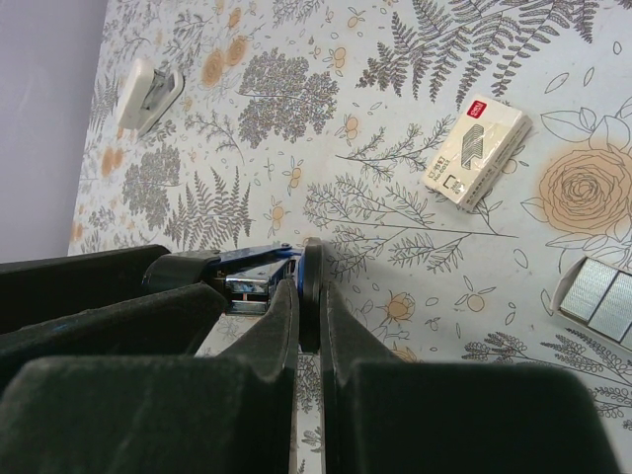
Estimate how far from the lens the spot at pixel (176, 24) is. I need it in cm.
47.4 cm
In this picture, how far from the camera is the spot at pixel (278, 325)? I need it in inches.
3.9 in
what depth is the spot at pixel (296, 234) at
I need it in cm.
30.6 cm
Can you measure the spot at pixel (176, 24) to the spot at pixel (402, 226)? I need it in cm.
41.3 cm
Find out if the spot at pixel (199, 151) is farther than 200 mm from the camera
yes
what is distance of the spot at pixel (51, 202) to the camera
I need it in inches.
26.2 in
